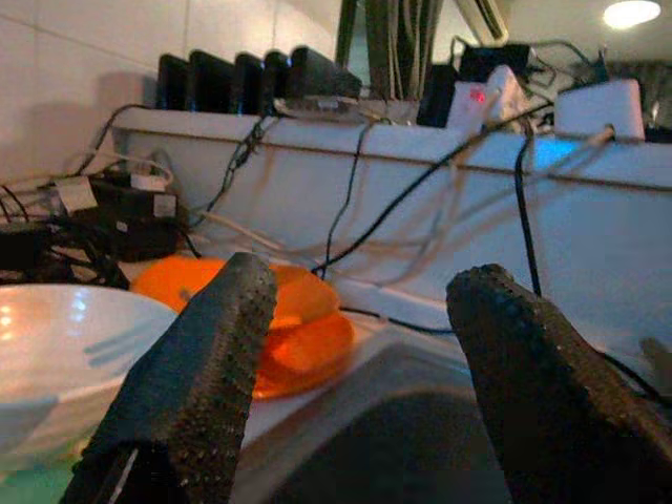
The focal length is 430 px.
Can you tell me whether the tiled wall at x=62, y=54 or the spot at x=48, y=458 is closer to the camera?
the spot at x=48, y=458
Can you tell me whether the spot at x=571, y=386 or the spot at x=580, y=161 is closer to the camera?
the spot at x=571, y=386
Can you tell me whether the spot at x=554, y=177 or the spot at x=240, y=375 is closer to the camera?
the spot at x=240, y=375
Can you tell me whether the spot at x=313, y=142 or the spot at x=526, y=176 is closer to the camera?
the spot at x=526, y=176
